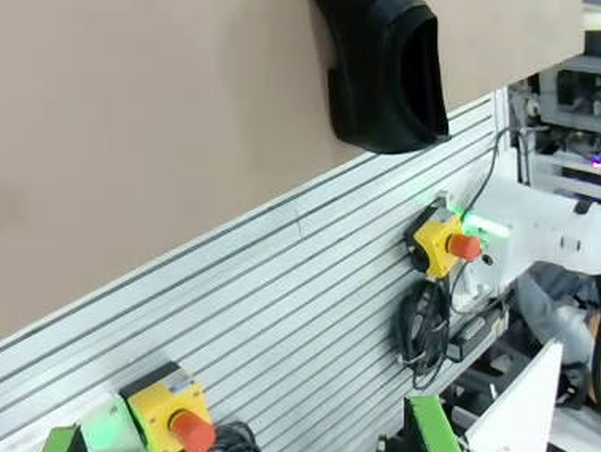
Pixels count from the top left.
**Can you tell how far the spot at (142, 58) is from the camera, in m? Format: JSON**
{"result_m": 0.382}

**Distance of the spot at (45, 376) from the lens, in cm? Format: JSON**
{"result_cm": 52.9}

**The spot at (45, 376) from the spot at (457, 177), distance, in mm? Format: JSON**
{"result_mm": 701}

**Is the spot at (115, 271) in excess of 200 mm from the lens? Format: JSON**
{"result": true}

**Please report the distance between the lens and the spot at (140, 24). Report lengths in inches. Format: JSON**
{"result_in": 14.7}

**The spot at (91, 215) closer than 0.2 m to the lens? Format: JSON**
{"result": false}

